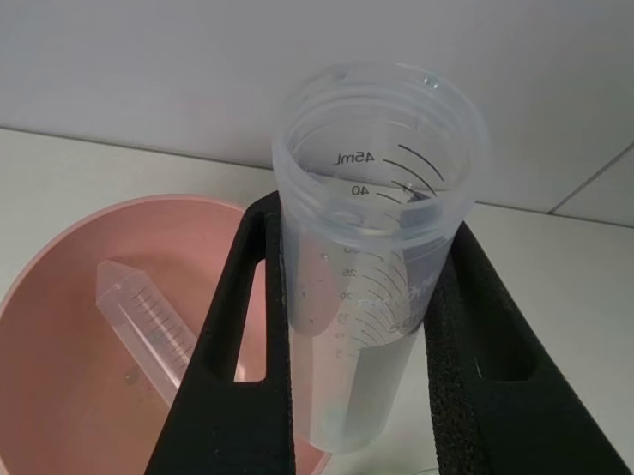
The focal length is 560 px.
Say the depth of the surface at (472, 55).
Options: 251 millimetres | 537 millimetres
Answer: 251 millimetres
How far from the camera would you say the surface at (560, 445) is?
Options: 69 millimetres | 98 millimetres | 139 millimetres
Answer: 69 millimetres
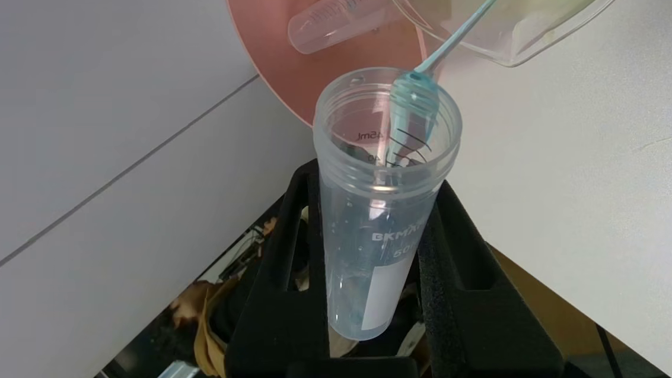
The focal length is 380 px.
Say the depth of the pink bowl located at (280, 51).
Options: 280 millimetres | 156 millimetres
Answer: 280 millimetres
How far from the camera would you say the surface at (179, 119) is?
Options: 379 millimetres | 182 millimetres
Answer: 379 millimetres
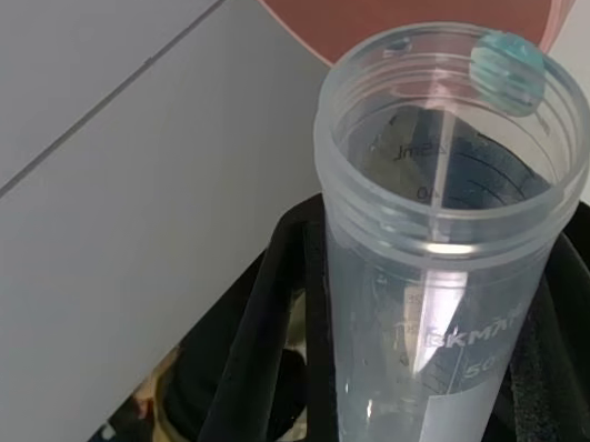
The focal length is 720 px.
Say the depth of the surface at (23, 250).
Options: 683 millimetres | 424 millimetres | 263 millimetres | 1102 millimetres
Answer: 424 millimetres
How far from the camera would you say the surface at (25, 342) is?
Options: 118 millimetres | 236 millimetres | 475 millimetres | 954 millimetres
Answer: 475 millimetres
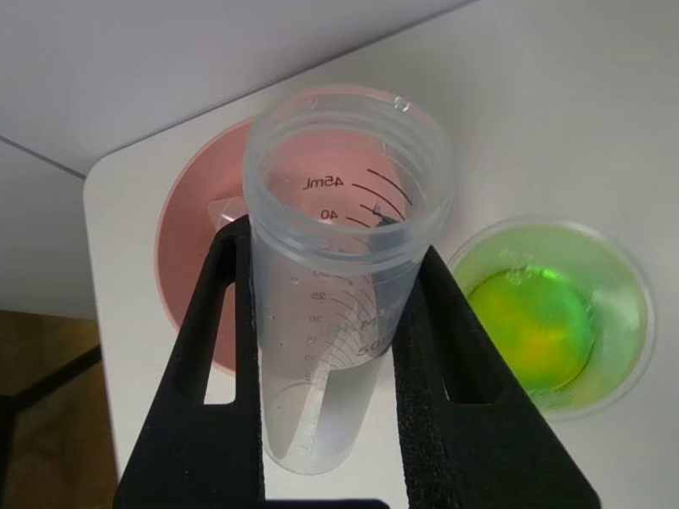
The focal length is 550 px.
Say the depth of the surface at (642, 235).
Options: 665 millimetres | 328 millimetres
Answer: 328 millimetres
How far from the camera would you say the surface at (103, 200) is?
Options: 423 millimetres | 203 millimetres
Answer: 423 millimetres
